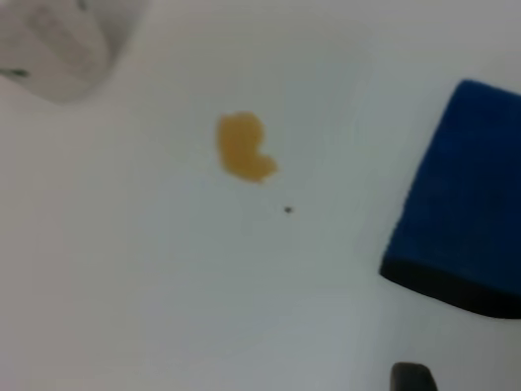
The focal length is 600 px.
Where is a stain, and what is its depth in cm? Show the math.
Position in the image: (240, 130)
Endpoints: (220, 156), (261, 142)
Span in pixels = sqrt((261 - 220)^2 + (156 - 142)^2) = 43 px
Actual span ≈ 2.8 cm
Depth = focal length * actual span / span in pixels = 600 * 2.8 / 43 = 39.1 cm
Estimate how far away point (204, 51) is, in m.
0.404
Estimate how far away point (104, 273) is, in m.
0.373
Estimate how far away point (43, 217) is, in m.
0.387
